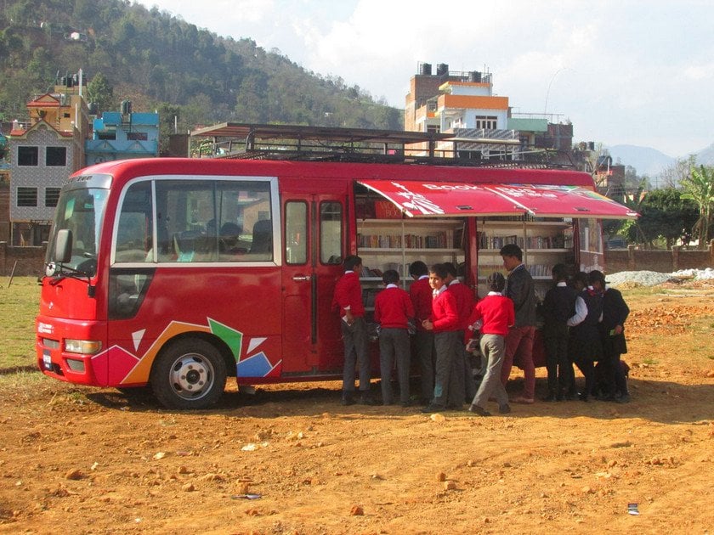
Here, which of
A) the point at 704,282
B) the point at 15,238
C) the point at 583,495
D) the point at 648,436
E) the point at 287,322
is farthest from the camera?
the point at 15,238

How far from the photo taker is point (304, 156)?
1185 cm

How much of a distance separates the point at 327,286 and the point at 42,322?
10.9 ft

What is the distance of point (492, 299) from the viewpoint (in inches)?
407

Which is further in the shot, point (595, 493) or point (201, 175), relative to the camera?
point (201, 175)

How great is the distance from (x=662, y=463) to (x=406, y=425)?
2.78 meters

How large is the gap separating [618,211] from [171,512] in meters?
7.40

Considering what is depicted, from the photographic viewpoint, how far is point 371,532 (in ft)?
19.6

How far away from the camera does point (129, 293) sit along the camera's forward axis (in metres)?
10.2

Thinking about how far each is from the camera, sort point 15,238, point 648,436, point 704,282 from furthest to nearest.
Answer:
point 15,238
point 704,282
point 648,436

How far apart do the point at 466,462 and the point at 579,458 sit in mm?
1035

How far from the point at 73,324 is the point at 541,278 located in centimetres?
637

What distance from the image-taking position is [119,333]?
1016 centimetres

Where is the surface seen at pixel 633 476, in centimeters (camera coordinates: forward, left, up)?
(754, -222, -168)

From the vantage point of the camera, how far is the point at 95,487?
7145mm

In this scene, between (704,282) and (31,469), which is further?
(704,282)

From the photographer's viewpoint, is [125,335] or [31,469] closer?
[31,469]

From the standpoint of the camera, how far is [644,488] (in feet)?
23.6

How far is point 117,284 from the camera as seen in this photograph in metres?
10.2

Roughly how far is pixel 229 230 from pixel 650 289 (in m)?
26.8

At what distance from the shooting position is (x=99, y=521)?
625 cm

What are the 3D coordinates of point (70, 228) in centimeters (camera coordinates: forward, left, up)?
(1069, 325, 45)

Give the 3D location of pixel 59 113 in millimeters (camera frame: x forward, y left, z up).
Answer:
(70812, 22434, 11617)
